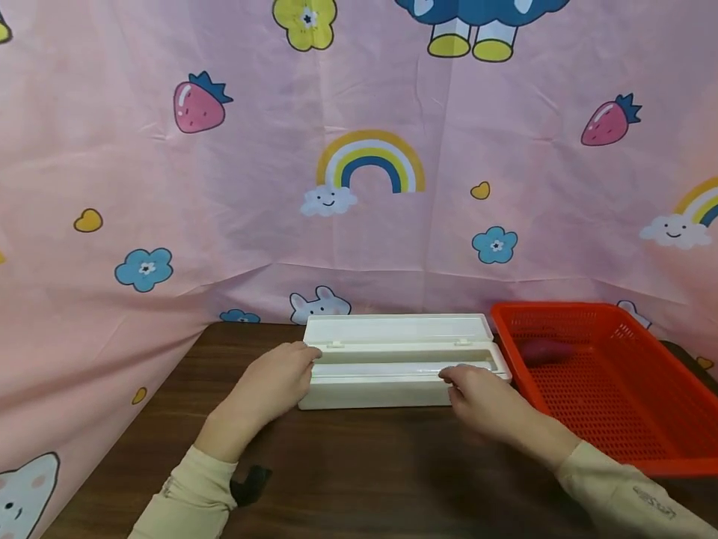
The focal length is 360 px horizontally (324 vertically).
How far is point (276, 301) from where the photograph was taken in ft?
2.542

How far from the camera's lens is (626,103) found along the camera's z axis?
507 millimetres

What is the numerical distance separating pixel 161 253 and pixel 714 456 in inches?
33.70

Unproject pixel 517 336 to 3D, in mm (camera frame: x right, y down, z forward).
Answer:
(314, 148, 686)

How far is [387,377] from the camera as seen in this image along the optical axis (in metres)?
0.552

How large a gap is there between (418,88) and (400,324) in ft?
1.416

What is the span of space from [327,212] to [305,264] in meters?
0.132

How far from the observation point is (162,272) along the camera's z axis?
61.1 centimetres

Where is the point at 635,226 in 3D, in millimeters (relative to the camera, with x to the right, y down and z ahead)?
(499, -85, 601)

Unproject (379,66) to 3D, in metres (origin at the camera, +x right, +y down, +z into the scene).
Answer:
(0.031, -0.327, 0.520)

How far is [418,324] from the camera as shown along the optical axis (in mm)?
662

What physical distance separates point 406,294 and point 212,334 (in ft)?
1.361

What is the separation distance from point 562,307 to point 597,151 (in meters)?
0.318

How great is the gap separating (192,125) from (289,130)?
0.137 m

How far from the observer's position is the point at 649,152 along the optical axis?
0.536 meters

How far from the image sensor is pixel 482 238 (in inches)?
24.60

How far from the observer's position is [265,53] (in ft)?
1.668

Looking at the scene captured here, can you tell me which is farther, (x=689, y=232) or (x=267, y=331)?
(x=267, y=331)

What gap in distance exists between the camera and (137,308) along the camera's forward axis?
590mm

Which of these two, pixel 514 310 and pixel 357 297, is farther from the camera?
pixel 357 297
